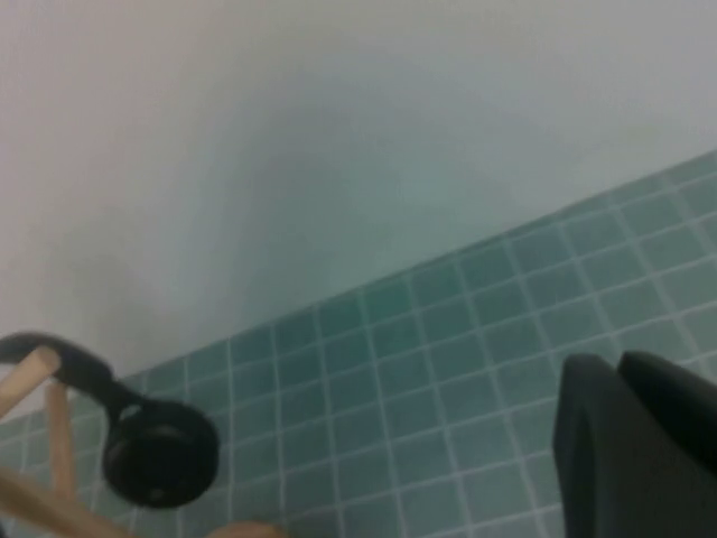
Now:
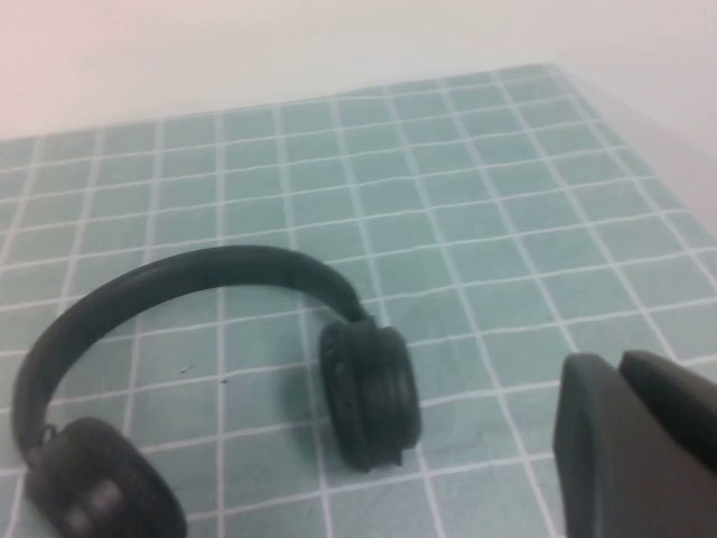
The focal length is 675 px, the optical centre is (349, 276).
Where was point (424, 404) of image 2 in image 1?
out of view
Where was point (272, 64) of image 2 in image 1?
[510, 199]
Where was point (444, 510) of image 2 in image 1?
out of view
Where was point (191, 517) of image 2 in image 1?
out of view
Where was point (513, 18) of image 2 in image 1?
out of view
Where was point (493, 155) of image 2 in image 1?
out of view
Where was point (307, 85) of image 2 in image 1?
[545, 205]
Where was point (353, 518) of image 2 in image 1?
out of view
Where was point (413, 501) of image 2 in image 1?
out of view
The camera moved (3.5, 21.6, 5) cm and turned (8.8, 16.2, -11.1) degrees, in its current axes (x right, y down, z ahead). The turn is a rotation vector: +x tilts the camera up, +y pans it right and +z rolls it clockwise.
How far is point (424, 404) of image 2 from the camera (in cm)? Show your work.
Match in image 1: out of view, so can't triangulate
Estimated depth ≈ 35.0 cm
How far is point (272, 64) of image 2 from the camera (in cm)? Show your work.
Match in image 1: (510, 199)
Lens distortion: small
Without the rotation = (510, 199) rotated by (-8.8, -16.2, 11.1) degrees = (318, 317)
Disparity in y = 317 - 64 = 253 px
Pixels from centre = 317 - 276 = 41 px
Depth = (focal length × move down - pixels from centre × move ahead) / disparity = (675 × 21.6 - 41 × 5) / 253 = (14580 - 205) / 253 = 14375 / 253 = 56.8 cm
